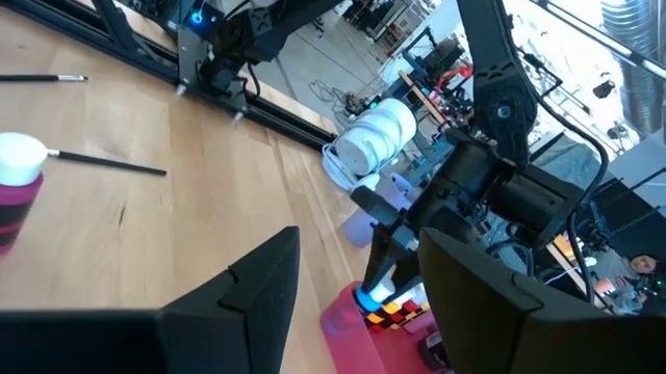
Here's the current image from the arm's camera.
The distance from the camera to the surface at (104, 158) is 36.4 cm.
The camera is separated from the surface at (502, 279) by 7.0 cm.
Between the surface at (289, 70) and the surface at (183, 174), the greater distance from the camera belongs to the surface at (289, 70).
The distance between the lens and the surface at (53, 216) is 29.0 cm.
